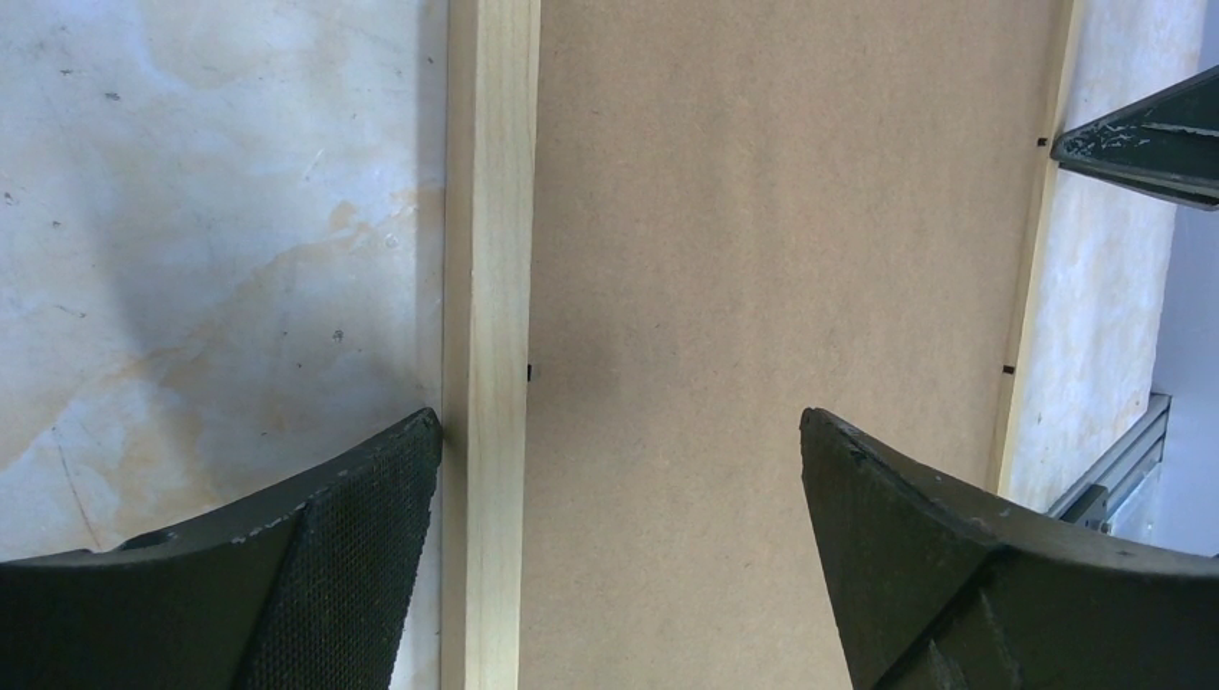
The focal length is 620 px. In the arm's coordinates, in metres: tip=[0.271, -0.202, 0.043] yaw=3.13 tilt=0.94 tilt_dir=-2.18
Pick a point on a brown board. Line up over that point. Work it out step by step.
Brown board: at (789, 143)
Where the gripper would land: (562, 406)
Offset right in the image ≈ 0.088 m
Offset up in the image ≈ 0.079 m
Image right, in the arm's axes = (cos(yaw), sin(yaw)) = (cos(3.13), sin(3.13)) = (-1.000, 0.012)
Image up, in the arm's axes = (-sin(yaw), cos(yaw)) = (-0.012, -1.000)
Move = offset right · image right + offset up · image up = 0.088 · (-1.000, 0.012) + 0.079 · (-0.012, -1.000) = (-0.089, -0.078) m
Goal = tip + move = (0.271, -0.202) + (-0.089, -0.078) = (0.182, -0.280) m
Length of the move = √((-0.089)² + (-0.078)²) = 0.118 m
Lined up before moving (within 0.02 m)? 0.118 ≥ 0.02, so no
